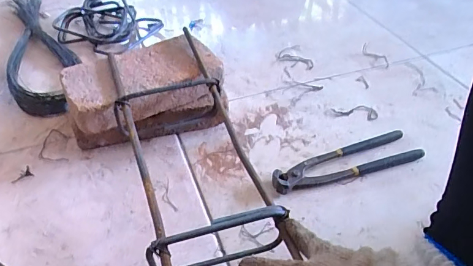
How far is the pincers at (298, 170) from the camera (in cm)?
53.4
